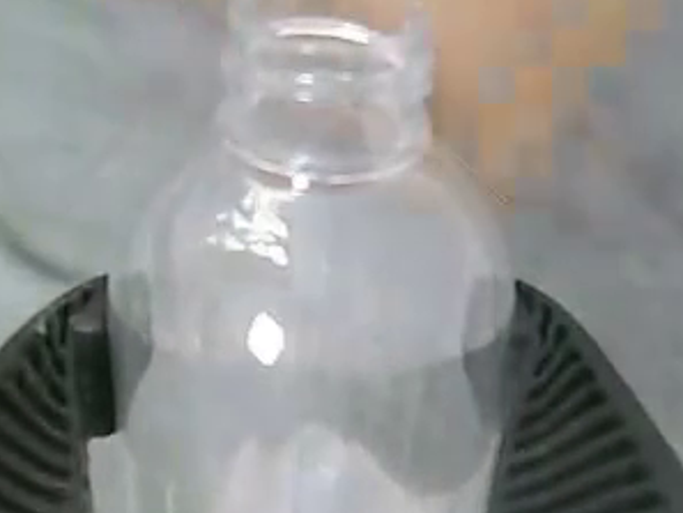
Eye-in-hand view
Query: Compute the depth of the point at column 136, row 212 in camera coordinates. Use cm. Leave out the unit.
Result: 26
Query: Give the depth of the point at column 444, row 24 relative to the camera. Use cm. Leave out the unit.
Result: 27
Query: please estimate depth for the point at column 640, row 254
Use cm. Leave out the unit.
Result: 28
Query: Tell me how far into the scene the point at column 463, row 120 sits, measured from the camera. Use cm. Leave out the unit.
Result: 27
